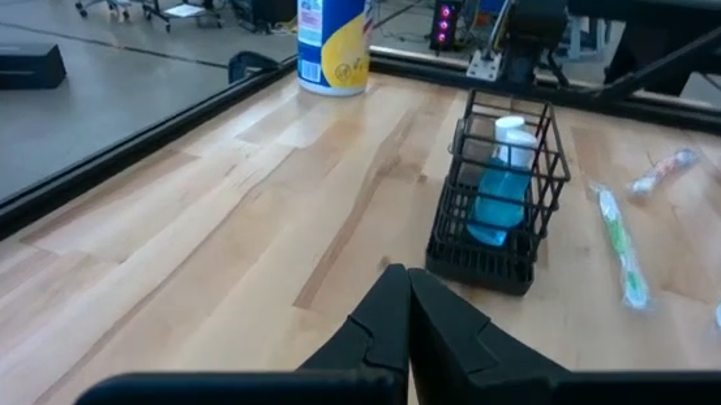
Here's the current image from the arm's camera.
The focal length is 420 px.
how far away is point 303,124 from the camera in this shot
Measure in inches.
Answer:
Approximately 22.1in.
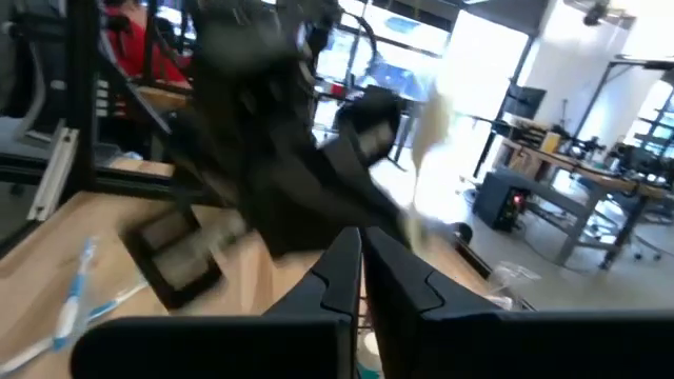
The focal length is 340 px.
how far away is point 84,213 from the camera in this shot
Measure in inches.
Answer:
Approximately 20.3in.
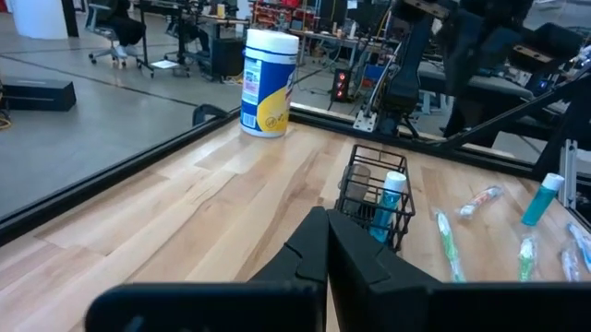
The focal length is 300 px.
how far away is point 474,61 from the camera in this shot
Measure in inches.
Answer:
Approximately 12.1in.
